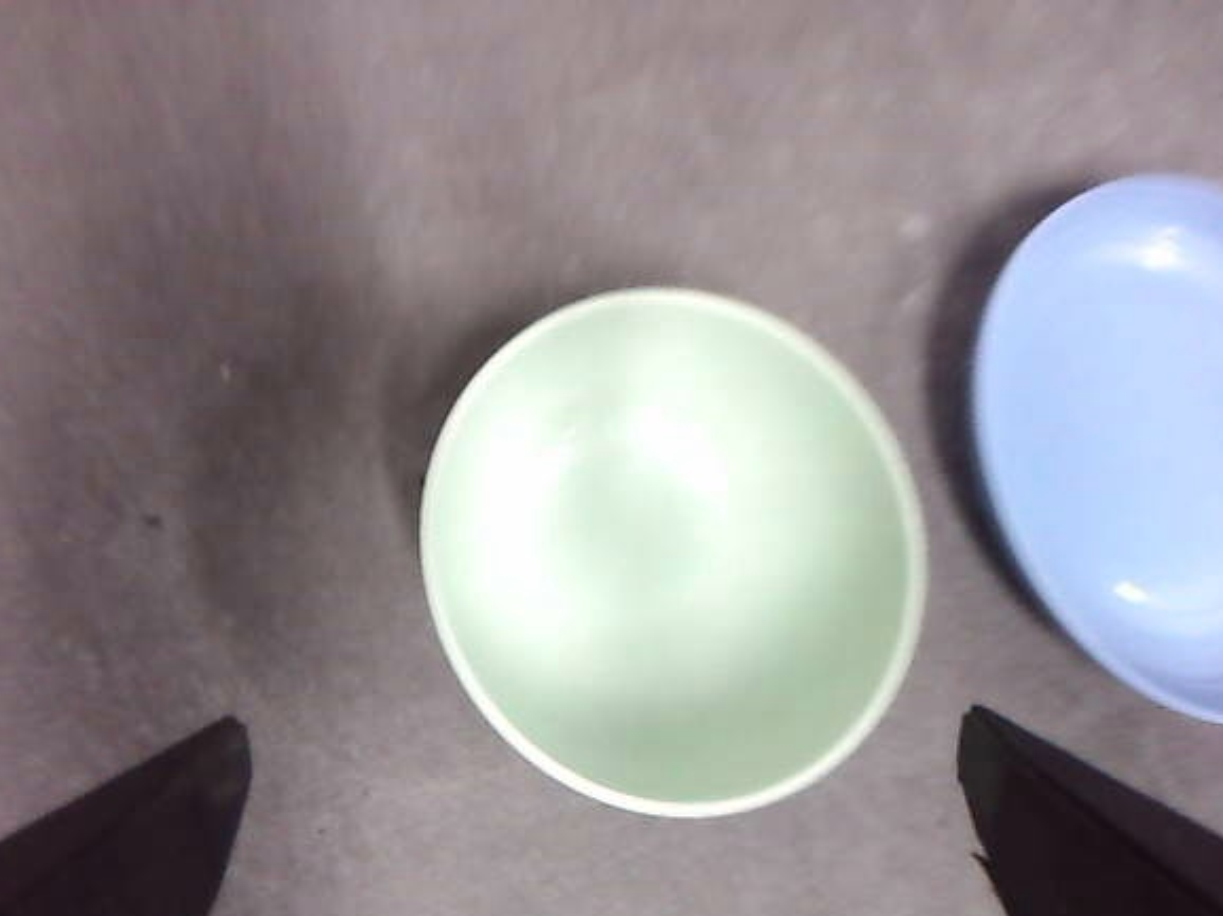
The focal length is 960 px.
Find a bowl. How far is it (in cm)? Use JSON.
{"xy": [673, 553], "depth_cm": 30.1}
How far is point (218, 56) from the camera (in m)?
0.298
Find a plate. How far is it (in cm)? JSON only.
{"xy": [1152, 445], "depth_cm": 35.4}
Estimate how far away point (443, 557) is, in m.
0.240
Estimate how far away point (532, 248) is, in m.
0.312
